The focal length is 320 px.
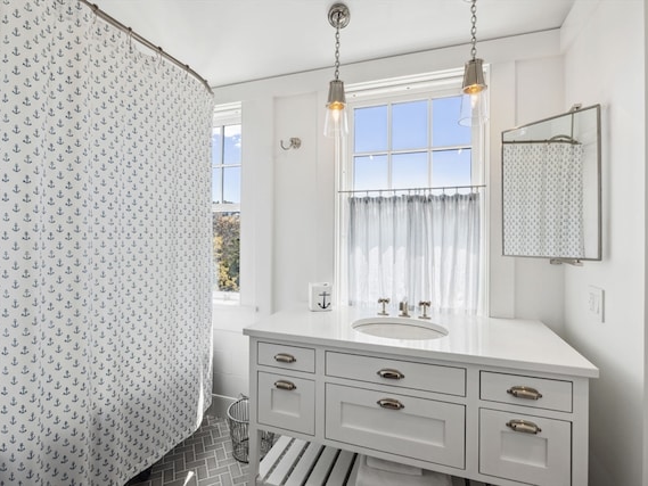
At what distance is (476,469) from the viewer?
3.87ft

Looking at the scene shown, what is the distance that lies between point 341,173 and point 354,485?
166 centimetres

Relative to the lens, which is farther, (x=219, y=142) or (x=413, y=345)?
(x=219, y=142)

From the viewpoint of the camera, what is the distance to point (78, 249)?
49.7 inches

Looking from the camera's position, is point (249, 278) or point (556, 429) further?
point (249, 278)

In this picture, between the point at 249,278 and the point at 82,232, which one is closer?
the point at 82,232

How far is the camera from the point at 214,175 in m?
2.44

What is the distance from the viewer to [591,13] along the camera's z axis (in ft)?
4.40

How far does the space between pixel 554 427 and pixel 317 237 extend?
146 cm

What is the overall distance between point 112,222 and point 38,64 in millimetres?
621

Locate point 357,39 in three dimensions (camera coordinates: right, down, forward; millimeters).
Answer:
(183, -1126, 1756)

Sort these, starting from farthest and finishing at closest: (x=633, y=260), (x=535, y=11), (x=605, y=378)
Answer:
(x=535, y=11)
(x=605, y=378)
(x=633, y=260)

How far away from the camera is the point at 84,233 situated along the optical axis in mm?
1289

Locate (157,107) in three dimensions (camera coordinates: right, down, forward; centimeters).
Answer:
(-86, -70, 164)

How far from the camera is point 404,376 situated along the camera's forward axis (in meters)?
1.27

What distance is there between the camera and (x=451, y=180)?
1.86 metres

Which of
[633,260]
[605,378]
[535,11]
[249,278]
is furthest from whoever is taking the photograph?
[249,278]

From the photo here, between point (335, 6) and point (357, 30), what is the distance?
21 centimetres

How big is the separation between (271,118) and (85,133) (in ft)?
3.78

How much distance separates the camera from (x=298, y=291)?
7.05ft

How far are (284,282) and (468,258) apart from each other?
117cm

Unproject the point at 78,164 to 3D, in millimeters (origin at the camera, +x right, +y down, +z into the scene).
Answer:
(-977, -313, 1262)

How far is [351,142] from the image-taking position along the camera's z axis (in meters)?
2.07
